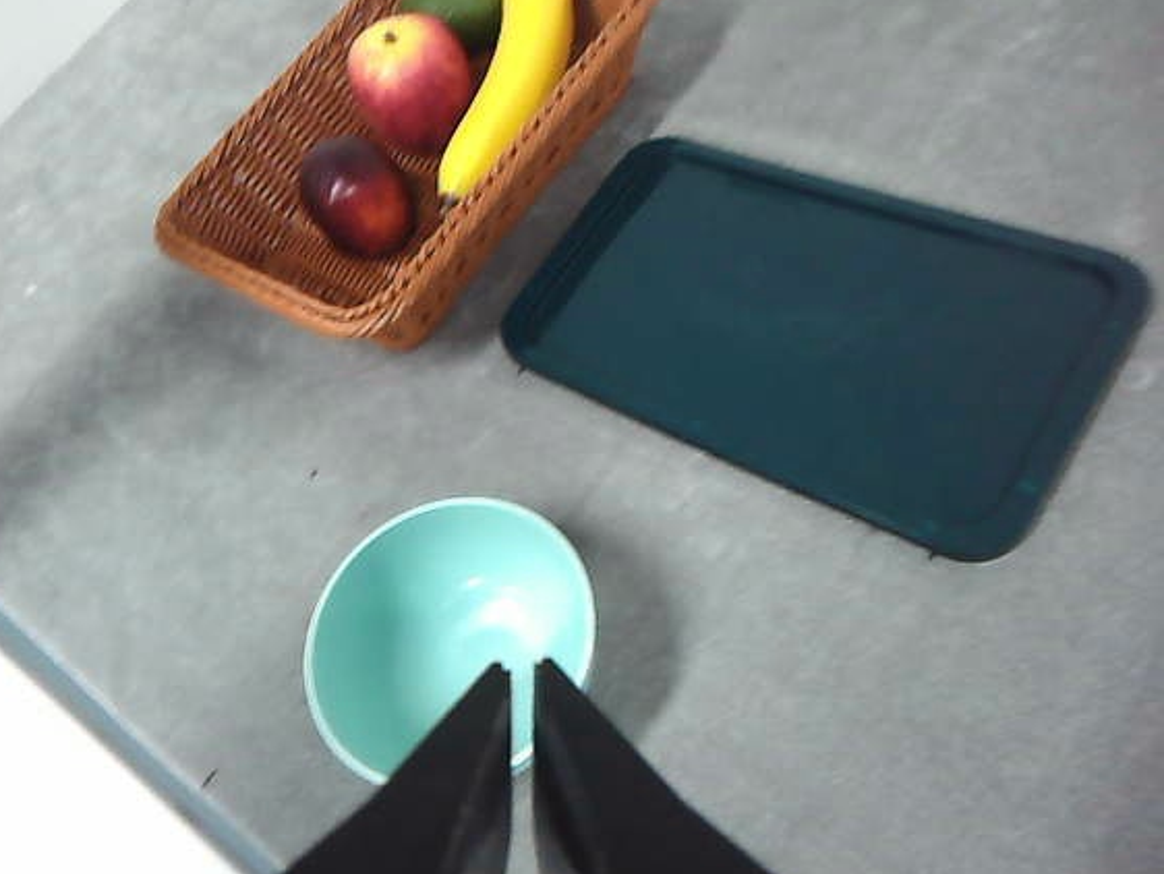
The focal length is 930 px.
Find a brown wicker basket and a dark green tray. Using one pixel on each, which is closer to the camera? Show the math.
Brown wicker basket: at (253, 232), depth ≈ 56.4 cm
Dark green tray: at (835, 336), depth ≈ 43.2 cm
Compare the depths: 43.2 < 56.4
Answer: dark green tray
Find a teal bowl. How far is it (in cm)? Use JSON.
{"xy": [448, 628], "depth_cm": 42.1}
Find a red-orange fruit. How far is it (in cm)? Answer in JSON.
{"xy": [413, 77], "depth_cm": 51.6}
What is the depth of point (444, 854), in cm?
7.7
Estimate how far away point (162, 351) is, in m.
0.568
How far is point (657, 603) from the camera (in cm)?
40.2
